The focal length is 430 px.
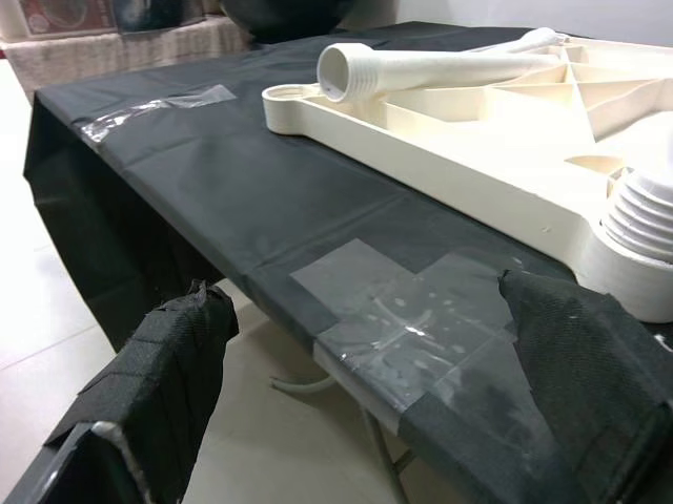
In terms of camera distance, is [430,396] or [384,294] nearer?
[430,396]

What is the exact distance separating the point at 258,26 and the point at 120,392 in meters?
1.079

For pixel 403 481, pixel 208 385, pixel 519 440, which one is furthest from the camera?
pixel 403 481

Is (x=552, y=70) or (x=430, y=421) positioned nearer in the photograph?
(x=430, y=421)

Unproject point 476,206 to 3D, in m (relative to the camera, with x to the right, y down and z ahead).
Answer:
(0.095, -0.035, 0.305)

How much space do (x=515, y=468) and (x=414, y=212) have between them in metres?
0.192

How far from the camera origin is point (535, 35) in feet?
2.015

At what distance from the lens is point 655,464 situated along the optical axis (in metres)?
0.062

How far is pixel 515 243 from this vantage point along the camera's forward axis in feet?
0.947

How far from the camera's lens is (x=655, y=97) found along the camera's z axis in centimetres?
43.4

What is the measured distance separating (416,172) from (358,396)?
0.624 feet

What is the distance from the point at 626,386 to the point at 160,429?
73 millimetres

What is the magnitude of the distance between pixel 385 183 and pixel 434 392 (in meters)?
0.201

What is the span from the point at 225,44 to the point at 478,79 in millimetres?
930

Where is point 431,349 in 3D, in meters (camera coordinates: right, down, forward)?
(0.045, 0.048, 0.222)

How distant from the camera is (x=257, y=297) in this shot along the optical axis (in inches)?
10.90

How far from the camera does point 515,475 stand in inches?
6.73

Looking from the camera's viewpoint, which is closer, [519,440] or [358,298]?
[519,440]

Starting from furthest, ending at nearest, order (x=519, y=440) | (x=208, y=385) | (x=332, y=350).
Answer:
1. (x=332, y=350)
2. (x=519, y=440)
3. (x=208, y=385)

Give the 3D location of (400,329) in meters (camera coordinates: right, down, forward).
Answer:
(0.031, 0.040, 0.234)

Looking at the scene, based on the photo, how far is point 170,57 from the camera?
1.105 m

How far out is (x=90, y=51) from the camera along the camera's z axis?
99.9 cm

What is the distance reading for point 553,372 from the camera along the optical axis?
0.083 metres
